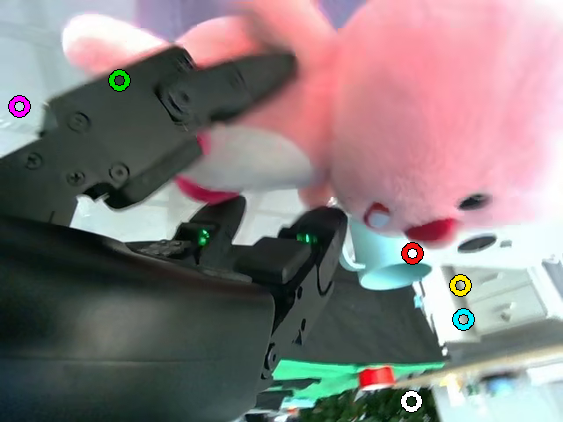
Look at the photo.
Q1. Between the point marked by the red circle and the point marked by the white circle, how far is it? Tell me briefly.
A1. I'd say 4.03 m.

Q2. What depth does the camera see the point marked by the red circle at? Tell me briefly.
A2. Estimated at 0.34 m.

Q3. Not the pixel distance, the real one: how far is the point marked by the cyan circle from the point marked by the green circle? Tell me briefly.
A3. Roughly 2.13 m in a straight line.

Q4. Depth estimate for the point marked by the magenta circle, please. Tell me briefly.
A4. I'd say 0.25 m.

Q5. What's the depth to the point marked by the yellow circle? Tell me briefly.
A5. Roughly 1.95 m.

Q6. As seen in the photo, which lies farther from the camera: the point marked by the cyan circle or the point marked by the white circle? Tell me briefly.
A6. It's the point marked by the white circle.

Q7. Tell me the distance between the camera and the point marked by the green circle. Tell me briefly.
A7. Around 0.07 m.

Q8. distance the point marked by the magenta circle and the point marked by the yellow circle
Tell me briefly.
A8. Straight line: 2.13 m.

